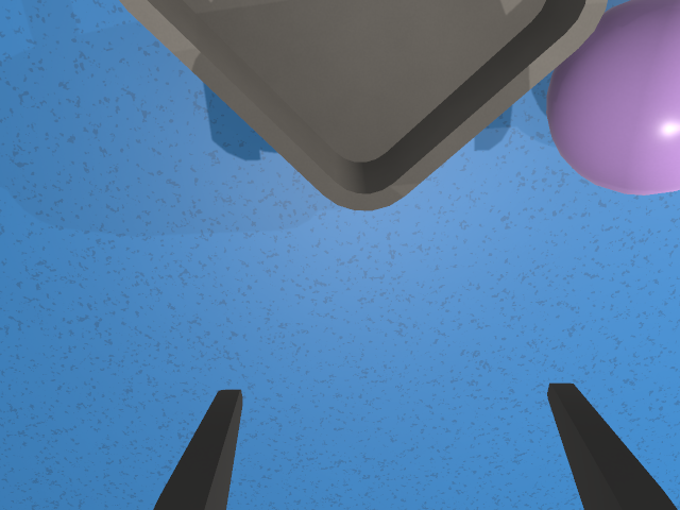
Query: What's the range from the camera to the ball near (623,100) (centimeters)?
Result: 16.7 cm
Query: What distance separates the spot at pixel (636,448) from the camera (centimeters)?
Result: 32.3 cm
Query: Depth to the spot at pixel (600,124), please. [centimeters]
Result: 17.4 cm
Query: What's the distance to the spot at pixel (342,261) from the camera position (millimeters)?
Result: 261 mm
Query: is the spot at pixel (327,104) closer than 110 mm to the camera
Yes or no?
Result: no
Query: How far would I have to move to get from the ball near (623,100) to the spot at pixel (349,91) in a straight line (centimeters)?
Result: 9.9 cm
